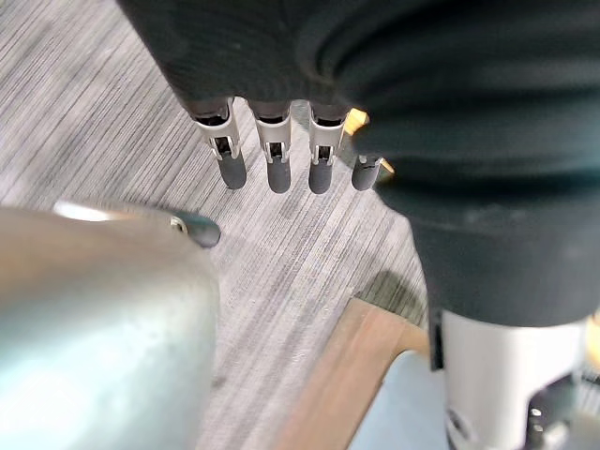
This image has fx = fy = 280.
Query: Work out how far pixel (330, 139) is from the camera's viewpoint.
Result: About 14.9 centimetres
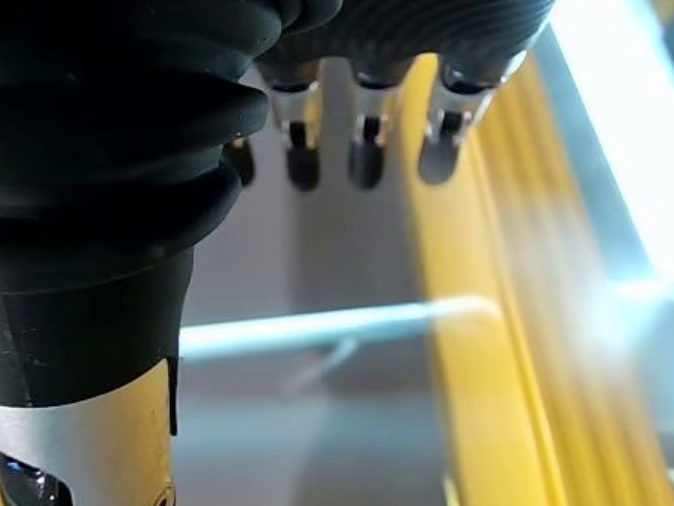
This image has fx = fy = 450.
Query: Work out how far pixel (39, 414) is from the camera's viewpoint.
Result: About 6.7 centimetres
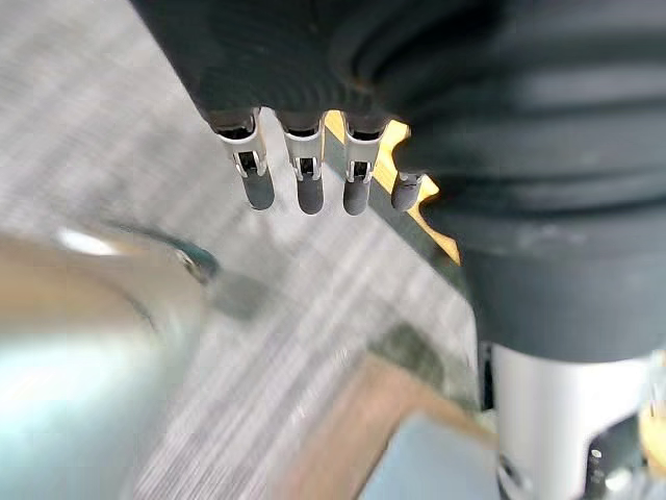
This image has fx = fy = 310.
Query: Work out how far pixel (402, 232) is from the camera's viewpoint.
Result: About 64.7 centimetres
